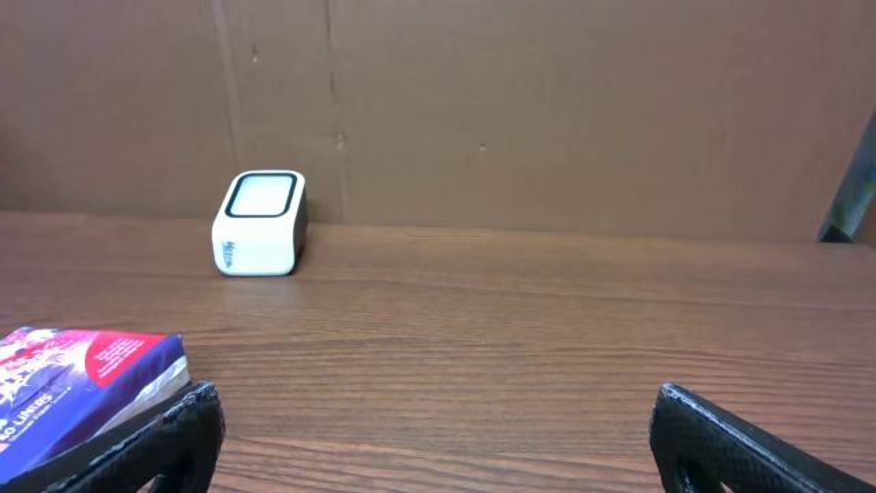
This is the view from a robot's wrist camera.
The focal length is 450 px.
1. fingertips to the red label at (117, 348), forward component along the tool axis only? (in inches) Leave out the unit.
6.7
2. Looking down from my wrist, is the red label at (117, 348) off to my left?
Yes
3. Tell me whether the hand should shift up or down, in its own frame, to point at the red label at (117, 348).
down
